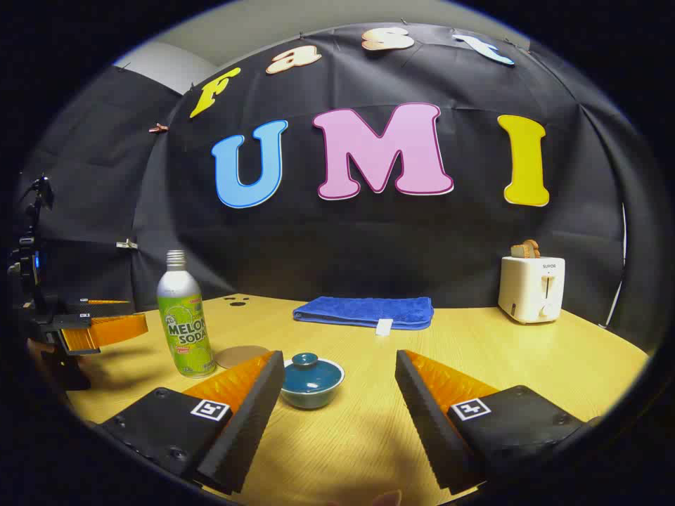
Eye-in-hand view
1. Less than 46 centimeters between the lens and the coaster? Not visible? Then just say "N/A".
yes
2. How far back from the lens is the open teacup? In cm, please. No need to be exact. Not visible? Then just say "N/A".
N/A
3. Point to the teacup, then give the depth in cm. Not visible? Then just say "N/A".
column 311, row 381, 18 centimeters
